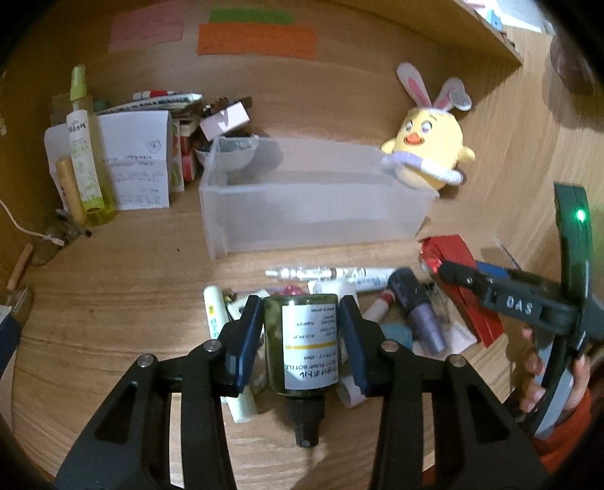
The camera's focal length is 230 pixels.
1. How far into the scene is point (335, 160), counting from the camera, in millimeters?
348
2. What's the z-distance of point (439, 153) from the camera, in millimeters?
343
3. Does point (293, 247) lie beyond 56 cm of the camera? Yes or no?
No
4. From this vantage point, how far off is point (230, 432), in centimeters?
10.3
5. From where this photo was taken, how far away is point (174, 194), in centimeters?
30.4
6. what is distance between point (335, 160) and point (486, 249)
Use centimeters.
29.9
